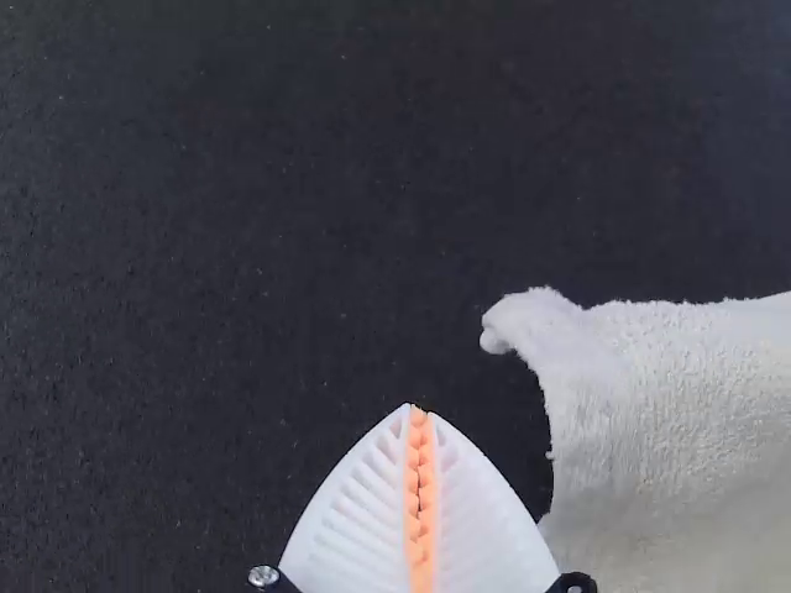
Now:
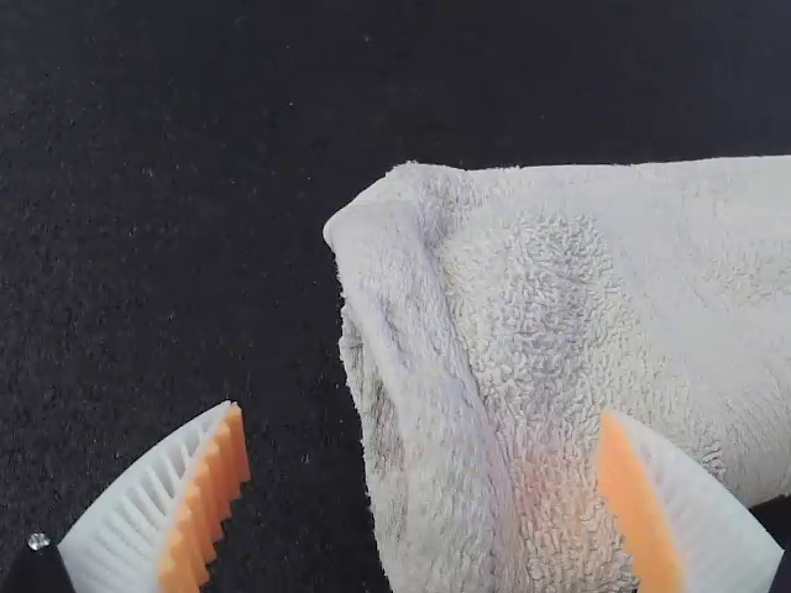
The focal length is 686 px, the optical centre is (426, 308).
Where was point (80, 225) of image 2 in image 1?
out of view
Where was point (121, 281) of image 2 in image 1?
out of view
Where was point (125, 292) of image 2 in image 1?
out of view
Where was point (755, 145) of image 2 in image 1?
out of view
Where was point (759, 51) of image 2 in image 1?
out of view
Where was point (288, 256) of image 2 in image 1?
out of view
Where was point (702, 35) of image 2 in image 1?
out of view
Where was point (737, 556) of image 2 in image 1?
out of view
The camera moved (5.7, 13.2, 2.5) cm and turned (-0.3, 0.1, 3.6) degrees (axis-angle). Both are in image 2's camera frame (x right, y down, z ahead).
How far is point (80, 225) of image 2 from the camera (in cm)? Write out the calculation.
Match in image 1: out of view, so can't triangulate
Depth: about 14.9 cm
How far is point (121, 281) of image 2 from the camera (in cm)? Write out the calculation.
Match in image 1: out of view, so can't triangulate
Depth: about 14.7 cm
